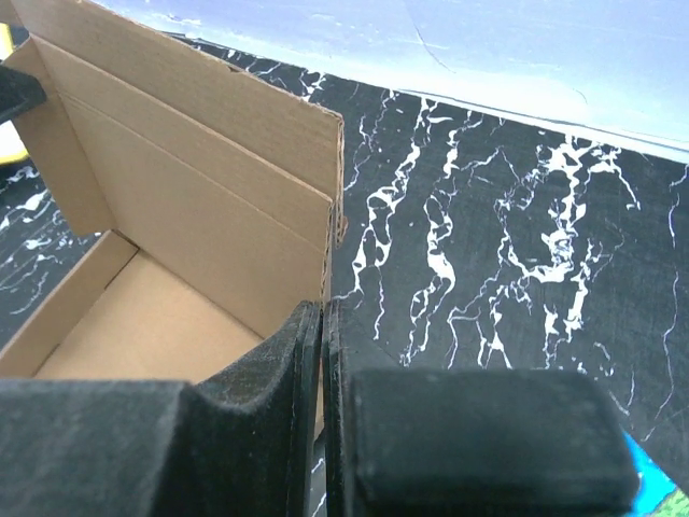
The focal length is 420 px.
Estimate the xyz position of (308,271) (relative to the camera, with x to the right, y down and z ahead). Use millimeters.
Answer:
(-18, 5, 205)

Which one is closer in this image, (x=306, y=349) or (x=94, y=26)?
(x=306, y=349)

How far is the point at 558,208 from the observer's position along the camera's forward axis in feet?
1.132

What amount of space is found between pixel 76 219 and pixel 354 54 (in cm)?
30.7

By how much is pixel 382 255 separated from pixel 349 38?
0.242 m

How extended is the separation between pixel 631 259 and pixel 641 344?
2.68 inches

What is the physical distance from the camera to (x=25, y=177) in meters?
0.399

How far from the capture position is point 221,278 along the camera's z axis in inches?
10.71

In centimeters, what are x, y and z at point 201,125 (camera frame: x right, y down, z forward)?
(-6.0, -5.7, 17.5)

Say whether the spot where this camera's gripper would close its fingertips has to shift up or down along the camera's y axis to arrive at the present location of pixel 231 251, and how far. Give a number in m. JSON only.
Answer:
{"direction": "up", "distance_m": 0.023}

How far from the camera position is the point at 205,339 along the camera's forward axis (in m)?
0.301

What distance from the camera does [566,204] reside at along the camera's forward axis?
1.138 ft

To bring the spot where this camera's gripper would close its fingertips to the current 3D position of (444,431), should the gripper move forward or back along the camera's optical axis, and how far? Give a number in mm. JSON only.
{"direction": "back", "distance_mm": 118}

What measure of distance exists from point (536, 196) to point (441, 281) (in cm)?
11.6

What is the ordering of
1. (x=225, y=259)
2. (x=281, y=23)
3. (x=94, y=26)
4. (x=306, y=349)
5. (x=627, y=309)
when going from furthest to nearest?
(x=281, y=23) > (x=627, y=309) > (x=225, y=259) > (x=94, y=26) > (x=306, y=349)

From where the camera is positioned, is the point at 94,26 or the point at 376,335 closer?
the point at 94,26

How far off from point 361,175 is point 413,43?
0.148m

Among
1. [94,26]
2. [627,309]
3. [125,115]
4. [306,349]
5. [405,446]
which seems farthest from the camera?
[627,309]

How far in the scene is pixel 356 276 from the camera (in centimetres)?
32.7

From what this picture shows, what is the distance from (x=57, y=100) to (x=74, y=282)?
0.427ft

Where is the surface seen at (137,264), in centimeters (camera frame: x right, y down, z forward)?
(-16.2, 0.1, 32.8)

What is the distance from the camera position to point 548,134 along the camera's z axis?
385 millimetres

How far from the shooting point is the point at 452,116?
0.404 m

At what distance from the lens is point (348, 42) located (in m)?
0.431

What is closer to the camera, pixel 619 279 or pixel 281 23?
pixel 619 279

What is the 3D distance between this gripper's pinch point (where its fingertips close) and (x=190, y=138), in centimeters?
10.0

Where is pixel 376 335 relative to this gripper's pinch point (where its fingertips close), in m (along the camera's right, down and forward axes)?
(0.030, 0.035, 0.153)
